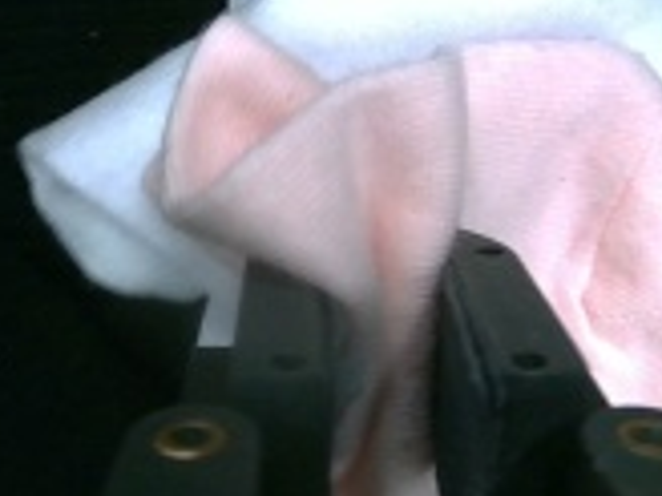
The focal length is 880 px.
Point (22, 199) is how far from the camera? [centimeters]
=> Around 12.4 centimeters.
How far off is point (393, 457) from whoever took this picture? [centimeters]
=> Around 9.6 centimeters.
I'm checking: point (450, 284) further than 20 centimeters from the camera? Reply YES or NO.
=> NO.
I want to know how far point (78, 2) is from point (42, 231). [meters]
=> Around 0.037 meters.
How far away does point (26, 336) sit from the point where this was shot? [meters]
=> Around 0.115 meters.
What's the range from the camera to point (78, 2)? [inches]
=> Around 5.2 inches.
